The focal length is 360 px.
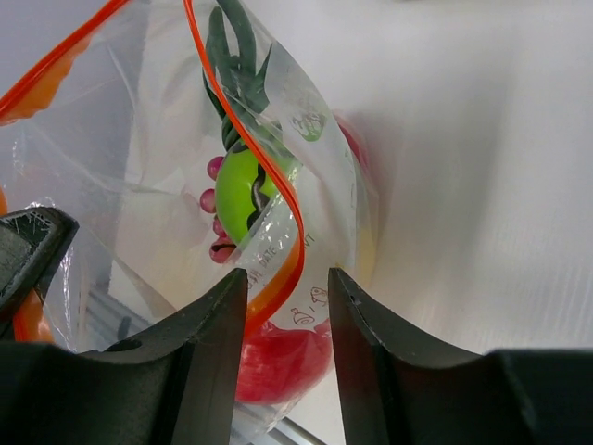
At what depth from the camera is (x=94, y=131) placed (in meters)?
0.584

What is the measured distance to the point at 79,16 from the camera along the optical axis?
1.845 ft

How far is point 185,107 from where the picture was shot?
0.470 meters

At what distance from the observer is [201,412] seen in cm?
7.3

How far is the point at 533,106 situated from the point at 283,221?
180 millimetres

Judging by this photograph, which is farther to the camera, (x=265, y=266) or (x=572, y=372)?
(x=265, y=266)

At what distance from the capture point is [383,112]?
289 mm

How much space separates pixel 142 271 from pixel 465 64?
1.525 ft

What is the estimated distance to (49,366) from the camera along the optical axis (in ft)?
0.109

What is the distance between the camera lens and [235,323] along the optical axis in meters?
0.114

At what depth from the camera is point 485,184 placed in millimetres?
237

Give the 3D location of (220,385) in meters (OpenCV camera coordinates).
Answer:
(-0.019, 0.040, 0.091)

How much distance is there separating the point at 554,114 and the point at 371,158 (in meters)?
0.124

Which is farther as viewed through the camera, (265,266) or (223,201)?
(223,201)

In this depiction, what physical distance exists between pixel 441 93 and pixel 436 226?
96mm

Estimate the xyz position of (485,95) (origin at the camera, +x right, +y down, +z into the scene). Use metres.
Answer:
(0.126, -0.087, 0.240)

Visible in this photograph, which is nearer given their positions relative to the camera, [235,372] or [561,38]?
[235,372]
